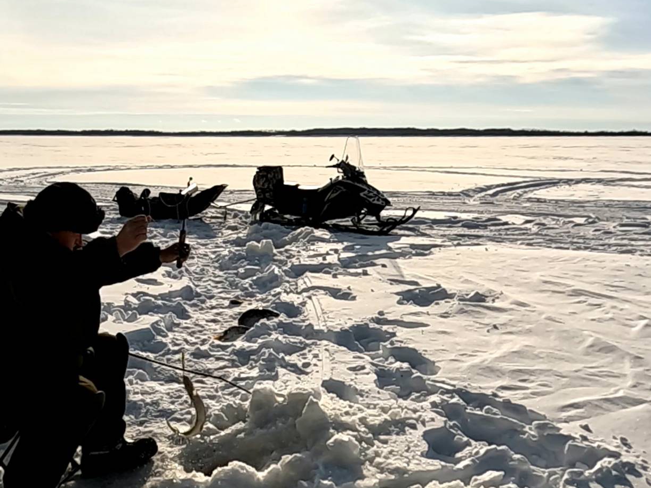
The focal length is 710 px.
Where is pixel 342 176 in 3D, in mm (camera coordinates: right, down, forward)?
(266, -1183, 12723)

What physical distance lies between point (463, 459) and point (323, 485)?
0.88 metres

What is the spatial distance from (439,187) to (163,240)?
10.8 m

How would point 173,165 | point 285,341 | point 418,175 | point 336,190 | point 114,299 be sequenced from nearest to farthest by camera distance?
1. point 285,341
2. point 114,299
3. point 336,190
4. point 418,175
5. point 173,165

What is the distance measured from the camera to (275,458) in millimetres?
3458

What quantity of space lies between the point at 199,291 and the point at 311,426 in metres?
3.90

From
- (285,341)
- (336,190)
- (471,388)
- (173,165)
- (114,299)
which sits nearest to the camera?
(471,388)

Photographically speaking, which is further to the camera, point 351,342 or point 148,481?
point 351,342

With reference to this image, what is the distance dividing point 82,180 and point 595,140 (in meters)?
61.4

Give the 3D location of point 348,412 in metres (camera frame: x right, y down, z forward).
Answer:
(0.12, 0.94, 4.01)

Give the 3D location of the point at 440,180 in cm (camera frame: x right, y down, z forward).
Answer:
(348, -197, 2291)

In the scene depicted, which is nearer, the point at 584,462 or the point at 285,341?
the point at 584,462

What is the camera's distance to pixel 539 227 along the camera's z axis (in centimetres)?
1259

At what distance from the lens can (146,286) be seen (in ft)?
23.9

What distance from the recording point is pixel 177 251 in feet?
10.5

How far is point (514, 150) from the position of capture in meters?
45.9

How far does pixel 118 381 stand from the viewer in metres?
3.36

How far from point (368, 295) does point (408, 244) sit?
3.45 metres

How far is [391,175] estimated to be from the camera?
24880mm

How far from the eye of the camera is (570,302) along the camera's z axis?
705 centimetres

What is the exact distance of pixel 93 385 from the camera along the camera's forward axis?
2.96 m

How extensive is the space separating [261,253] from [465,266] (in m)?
2.54
